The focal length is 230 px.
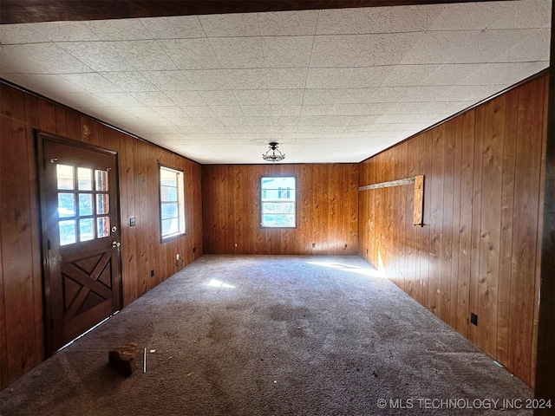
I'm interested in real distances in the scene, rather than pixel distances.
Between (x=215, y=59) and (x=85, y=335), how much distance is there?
10.1 ft

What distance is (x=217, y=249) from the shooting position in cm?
633

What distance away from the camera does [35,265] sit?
2.05m

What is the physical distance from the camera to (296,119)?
108 inches

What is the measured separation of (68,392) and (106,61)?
248 cm

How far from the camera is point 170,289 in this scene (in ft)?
12.5

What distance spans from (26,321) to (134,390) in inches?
46.0

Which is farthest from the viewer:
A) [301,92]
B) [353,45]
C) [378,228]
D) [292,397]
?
[378,228]

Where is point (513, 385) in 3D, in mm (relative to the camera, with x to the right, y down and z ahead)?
(1870, 1403, 1802)

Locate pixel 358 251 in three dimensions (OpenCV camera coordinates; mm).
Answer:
(2158, 1165, 6059)

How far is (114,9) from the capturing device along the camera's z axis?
881 millimetres

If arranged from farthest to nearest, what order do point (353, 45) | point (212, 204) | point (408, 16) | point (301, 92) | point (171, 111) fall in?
point (212, 204)
point (171, 111)
point (301, 92)
point (353, 45)
point (408, 16)

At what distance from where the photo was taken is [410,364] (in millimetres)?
2021

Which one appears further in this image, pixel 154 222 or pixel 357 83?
pixel 154 222

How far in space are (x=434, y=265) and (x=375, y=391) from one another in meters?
1.88

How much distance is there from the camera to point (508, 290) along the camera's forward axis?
1.96 metres

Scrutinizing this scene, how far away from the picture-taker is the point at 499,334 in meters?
2.04

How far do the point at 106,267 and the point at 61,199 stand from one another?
100cm

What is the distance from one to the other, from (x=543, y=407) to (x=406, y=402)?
52.7 inches

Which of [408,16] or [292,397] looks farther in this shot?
[292,397]

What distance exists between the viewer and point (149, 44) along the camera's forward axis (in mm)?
1406

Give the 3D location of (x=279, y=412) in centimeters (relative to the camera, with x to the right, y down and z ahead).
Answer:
(1, 141, 157)

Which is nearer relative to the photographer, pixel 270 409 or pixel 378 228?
pixel 270 409
